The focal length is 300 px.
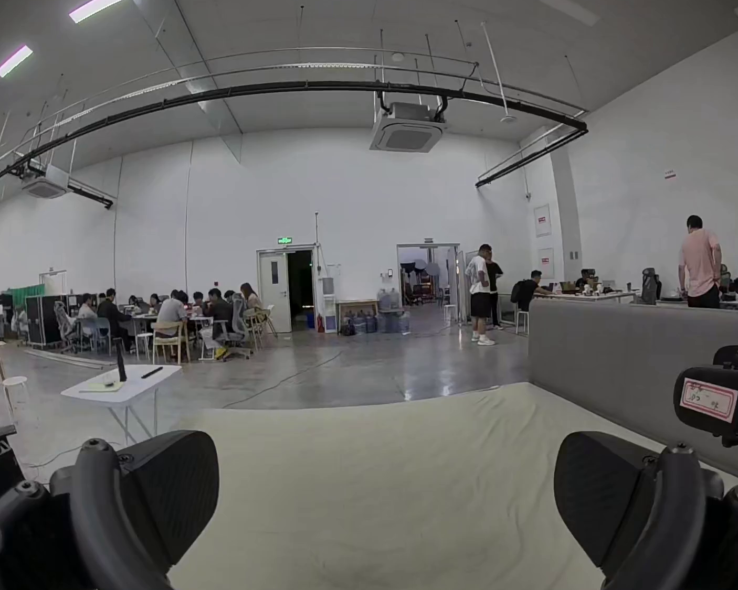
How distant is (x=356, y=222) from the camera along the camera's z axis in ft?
23.728

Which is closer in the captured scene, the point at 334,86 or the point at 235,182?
the point at 334,86

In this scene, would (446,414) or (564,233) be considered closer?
(446,414)

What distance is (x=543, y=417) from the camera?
1.131 meters

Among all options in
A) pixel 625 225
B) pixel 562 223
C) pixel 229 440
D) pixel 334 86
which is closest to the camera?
pixel 229 440

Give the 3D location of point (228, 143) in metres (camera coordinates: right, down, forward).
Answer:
(-3.287, -3.451, 5.854)

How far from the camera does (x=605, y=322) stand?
99.6 cm

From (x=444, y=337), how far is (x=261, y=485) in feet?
17.329

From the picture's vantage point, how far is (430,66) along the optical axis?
454.8 centimetres

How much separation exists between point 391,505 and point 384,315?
5905mm

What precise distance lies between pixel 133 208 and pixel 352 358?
726.9cm

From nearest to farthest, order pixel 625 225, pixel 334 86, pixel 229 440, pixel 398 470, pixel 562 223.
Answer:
pixel 398 470 → pixel 229 440 → pixel 334 86 → pixel 625 225 → pixel 562 223

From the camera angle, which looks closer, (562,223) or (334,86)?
(334,86)

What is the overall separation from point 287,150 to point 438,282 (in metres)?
5.381

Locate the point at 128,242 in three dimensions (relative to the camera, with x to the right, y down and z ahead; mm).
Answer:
(-6567, -1369, 6375)

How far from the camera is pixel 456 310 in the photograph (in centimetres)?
773.8

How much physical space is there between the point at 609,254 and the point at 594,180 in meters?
1.993

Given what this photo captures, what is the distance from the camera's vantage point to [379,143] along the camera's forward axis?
416.5 centimetres

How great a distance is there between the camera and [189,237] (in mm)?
6651

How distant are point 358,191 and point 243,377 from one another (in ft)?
17.419

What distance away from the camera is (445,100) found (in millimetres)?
3415

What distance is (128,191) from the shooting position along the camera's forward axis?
6292 millimetres

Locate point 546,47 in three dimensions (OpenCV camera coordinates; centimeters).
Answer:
(319.6, -453.7, 355.0)
